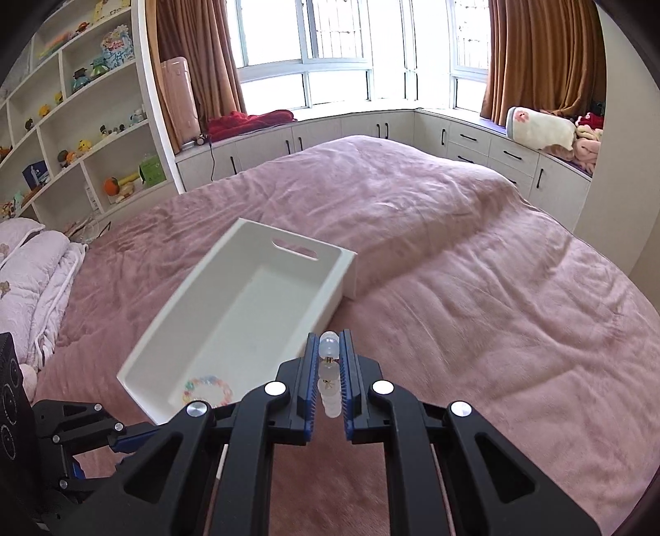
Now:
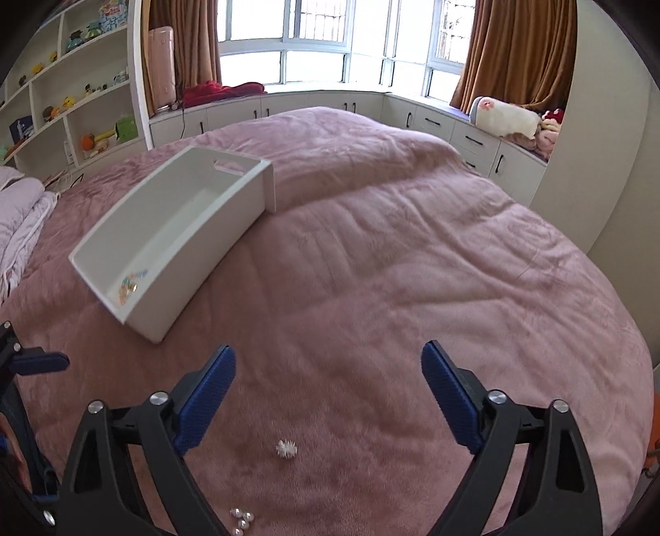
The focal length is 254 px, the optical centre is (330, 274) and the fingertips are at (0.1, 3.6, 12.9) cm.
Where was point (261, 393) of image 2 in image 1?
[370, 508]
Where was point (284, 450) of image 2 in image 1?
out of view
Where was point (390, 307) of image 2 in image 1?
[485, 404]
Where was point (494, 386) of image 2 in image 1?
[563, 461]
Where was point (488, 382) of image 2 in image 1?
[559, 458]
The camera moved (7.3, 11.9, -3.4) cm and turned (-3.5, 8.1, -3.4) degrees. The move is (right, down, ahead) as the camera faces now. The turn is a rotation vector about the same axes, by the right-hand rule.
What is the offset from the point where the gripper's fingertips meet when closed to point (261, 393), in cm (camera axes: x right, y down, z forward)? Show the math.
In image 1: (370, 508)
Lens distortion: too large to triangulate
Depth ≈ 23.9 cm
Right of the camera ≈ -7.3 cm
Down from the camera ≈ 12.6 cm
Offset = (right, down, depth) − fingertips = (-7.3, 12.6, 23.9) − (0.1, 3.6, 12.9) = (-7.4, 9.0, 11.0) cm
Between the fingers? no
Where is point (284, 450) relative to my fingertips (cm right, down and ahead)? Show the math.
In image 1: out of view, so can't triangulate
Depth ≈ 20.4 cm
Right of the camera ≈ -4.5 cm
Down from the camera ≈ 17.5 cm
Offset = (right, down, depth) − fingertips = (-4.5, 17.5, 20.4) − (0.1, 3.6, 12.9) = (-4.6, 13.9, 7.5) cm
Between the fingers? no
